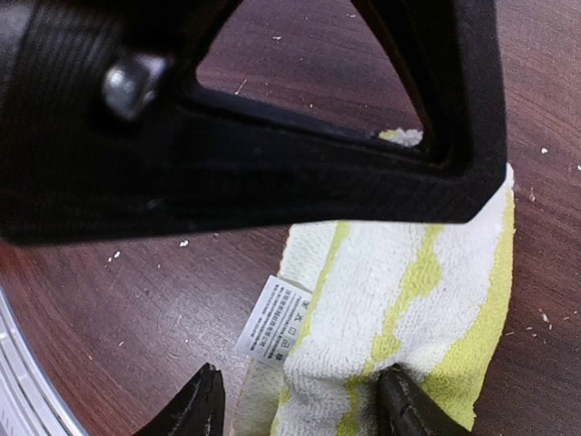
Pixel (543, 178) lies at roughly 10.7 cm from the camera.
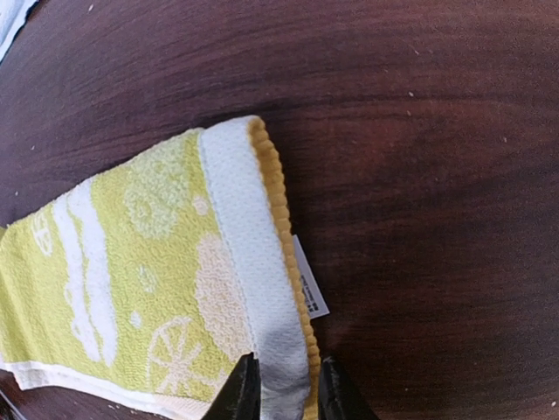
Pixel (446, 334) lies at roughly 8.5 cm from the camera.
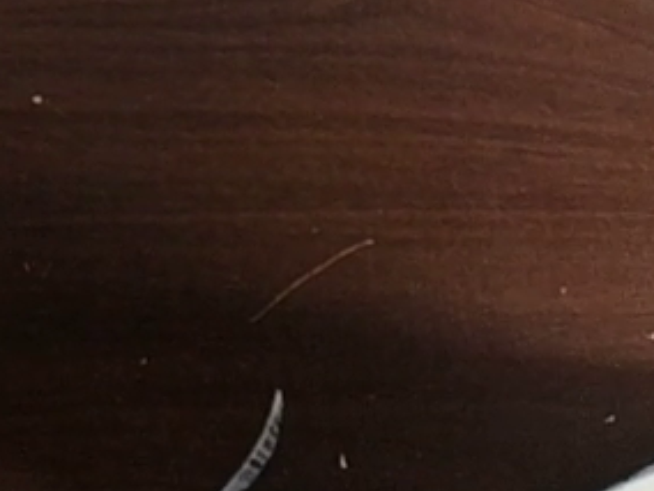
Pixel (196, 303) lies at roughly 23.9 cm from the camera.
